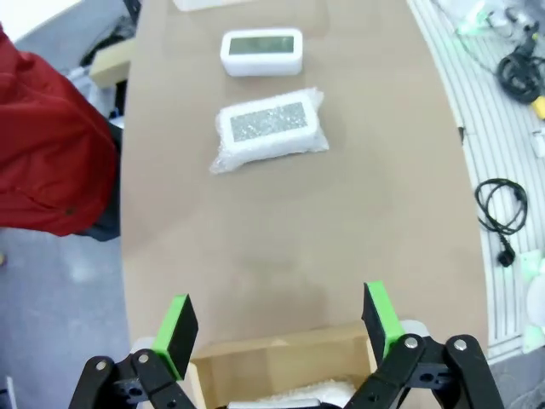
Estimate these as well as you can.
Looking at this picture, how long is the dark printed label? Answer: 10.7 cm.
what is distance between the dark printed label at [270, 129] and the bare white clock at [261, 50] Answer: 15.3 cm.
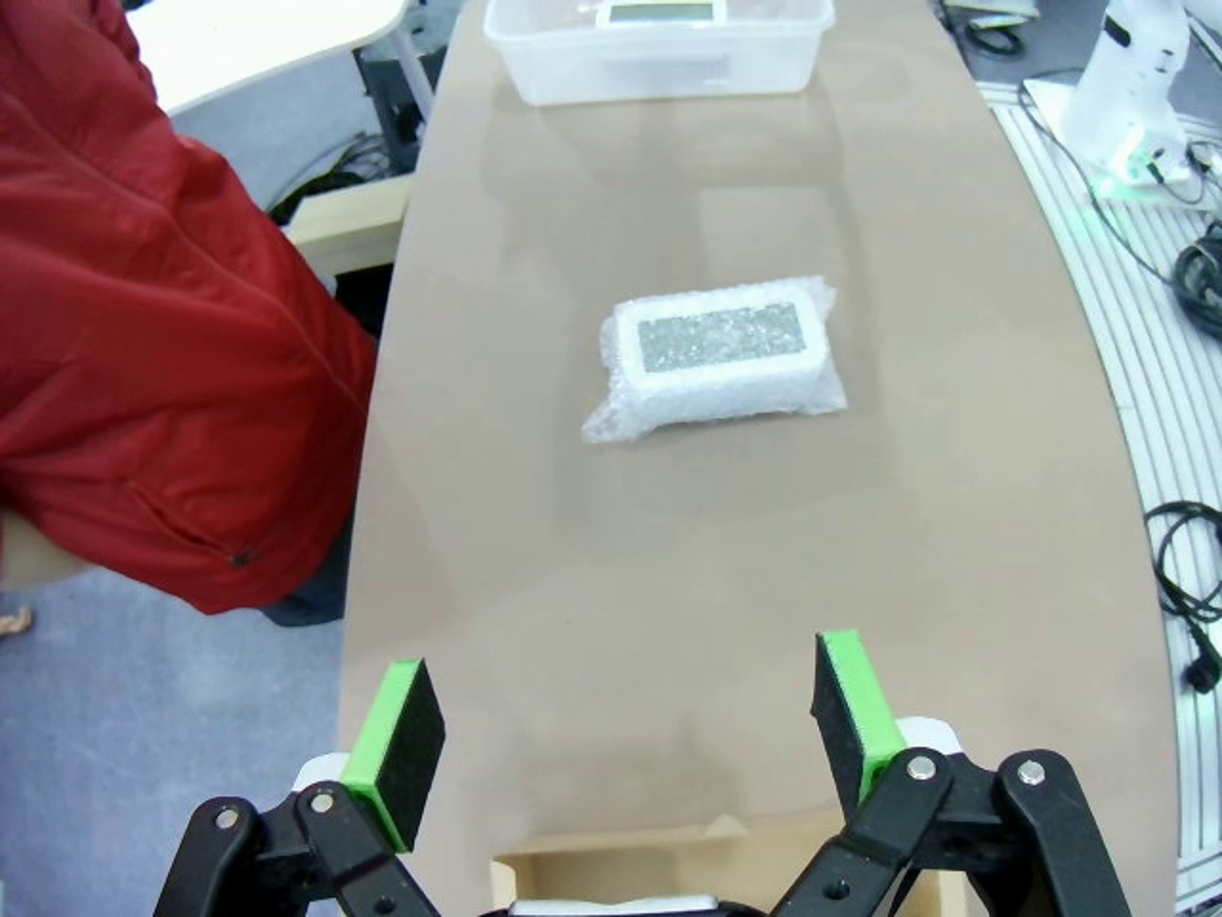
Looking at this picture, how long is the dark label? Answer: 10.8 cm.
